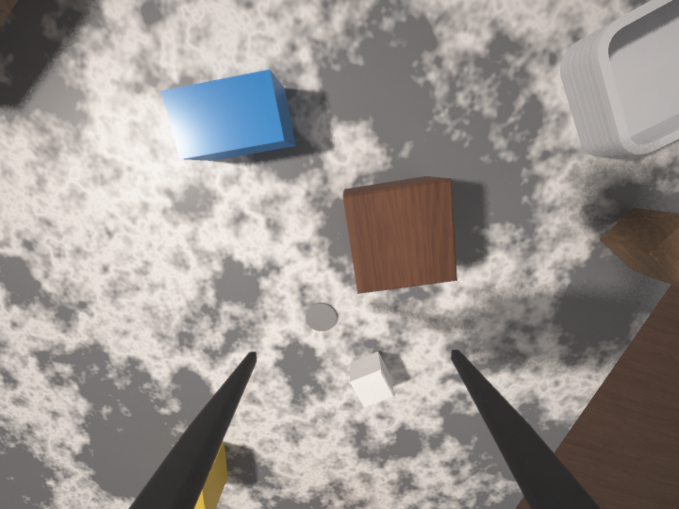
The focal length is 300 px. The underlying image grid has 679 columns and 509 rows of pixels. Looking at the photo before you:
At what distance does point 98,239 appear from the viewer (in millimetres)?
231

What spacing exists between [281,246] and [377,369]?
11.9cm

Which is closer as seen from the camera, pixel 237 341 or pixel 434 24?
pixel 434 24

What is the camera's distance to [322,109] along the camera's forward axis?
0.201 meters

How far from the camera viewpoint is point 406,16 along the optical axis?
185 mm

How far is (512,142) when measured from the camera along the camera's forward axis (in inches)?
8.01

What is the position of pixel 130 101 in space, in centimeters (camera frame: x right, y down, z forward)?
(-14.2, -10.4, 20.3)

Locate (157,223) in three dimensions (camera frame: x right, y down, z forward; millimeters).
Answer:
(-137, -23, 226)

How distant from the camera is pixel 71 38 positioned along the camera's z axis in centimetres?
19.4

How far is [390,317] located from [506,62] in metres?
0.192

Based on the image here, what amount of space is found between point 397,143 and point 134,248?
21.3 centimetres

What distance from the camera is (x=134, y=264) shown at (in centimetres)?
23.6

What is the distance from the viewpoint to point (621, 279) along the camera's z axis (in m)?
0.228

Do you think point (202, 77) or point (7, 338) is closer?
point (202, 77)

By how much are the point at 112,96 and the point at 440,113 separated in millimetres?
222

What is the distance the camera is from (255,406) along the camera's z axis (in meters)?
0.270

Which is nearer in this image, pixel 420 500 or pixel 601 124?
pixel 601 124
